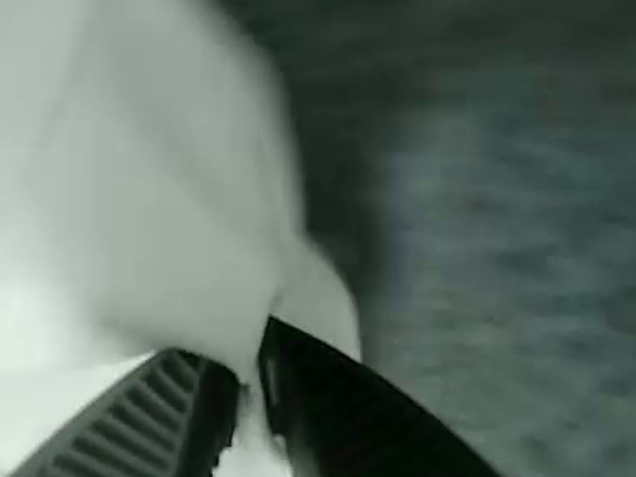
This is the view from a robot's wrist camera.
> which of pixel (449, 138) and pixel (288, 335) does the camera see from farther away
Seen from the camera, of pixel (449, 138) and pixel (288, 335) the further one is pixel (449, 138).
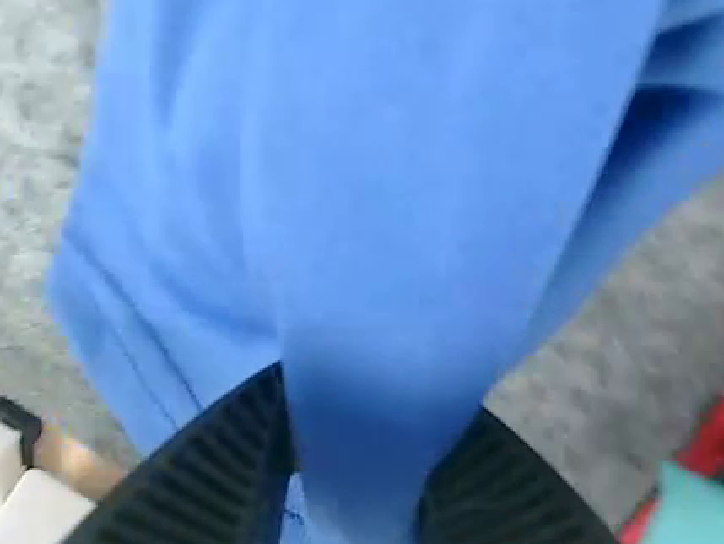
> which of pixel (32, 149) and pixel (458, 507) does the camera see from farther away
Seen from the camera, of pixel (32, 149) and pixel (458, 507) the further one is pixel (32, 149).
